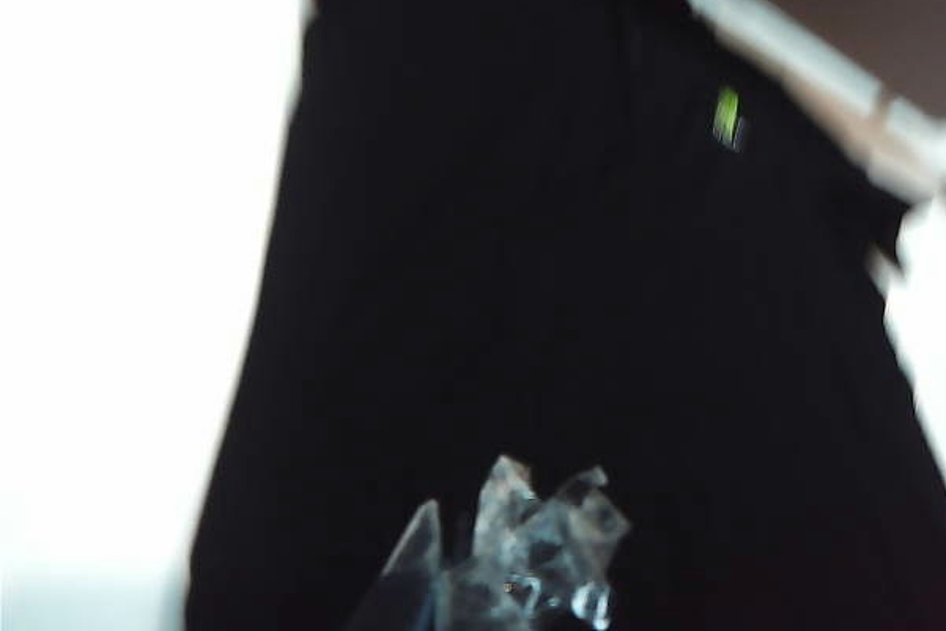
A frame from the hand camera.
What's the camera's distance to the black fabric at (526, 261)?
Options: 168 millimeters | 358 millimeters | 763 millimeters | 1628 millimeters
358 millimeters

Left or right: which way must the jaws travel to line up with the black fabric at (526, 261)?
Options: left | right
right

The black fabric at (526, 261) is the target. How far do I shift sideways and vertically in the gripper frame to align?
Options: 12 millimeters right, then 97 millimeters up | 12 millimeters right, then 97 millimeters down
12 millimeters right, then 97 millimeters down

